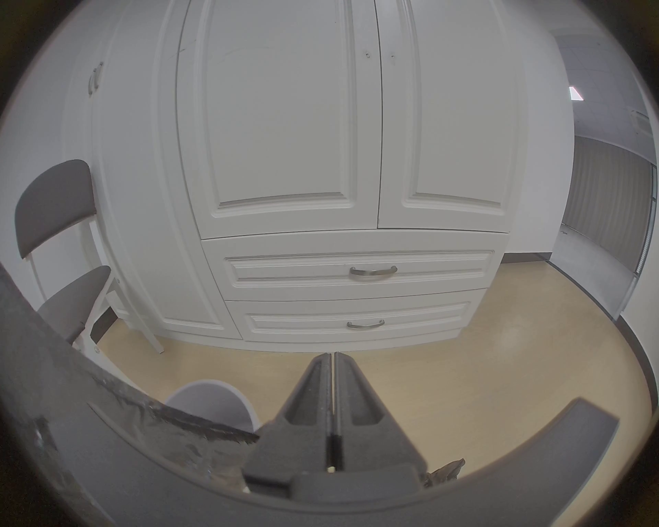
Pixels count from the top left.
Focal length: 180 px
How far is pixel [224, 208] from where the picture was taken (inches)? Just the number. 12.8
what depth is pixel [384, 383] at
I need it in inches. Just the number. 18.9
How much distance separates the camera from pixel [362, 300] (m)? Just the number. 0.448
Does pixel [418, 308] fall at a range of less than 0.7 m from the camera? Yes.
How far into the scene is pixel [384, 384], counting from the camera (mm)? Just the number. 475
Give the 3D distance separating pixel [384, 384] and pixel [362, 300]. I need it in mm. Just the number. 294
